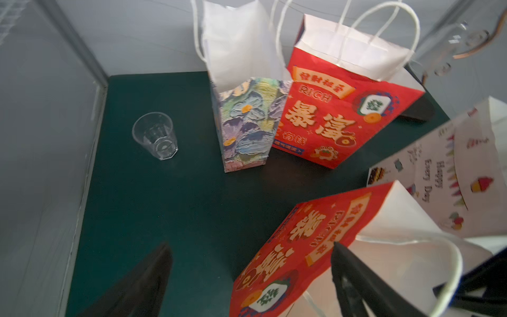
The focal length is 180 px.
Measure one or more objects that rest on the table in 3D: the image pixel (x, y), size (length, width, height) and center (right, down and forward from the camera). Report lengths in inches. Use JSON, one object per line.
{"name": "floral paper gift bag", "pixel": [248, 116], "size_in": [4.2, 1.3, 10.0], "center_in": [-0.6, -1.3, 13.9]}
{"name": "clear plastic cup", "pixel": [154, 131], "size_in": [3.4, 3.3, 3.3], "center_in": [-9.1, -1.8, 16.9]}

